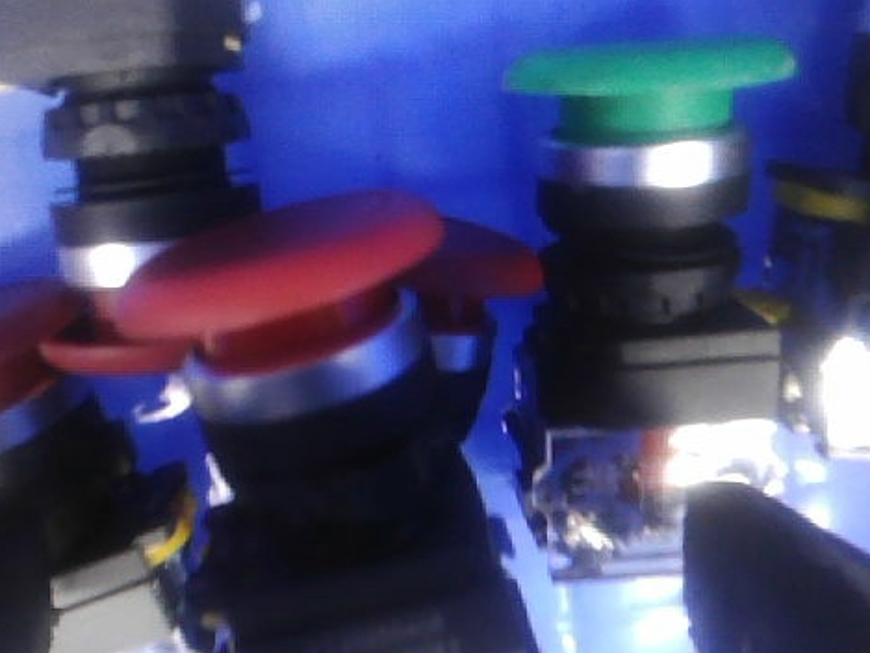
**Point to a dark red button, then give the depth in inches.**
x=279, y=269, 3.7 in

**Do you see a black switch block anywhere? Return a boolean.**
True

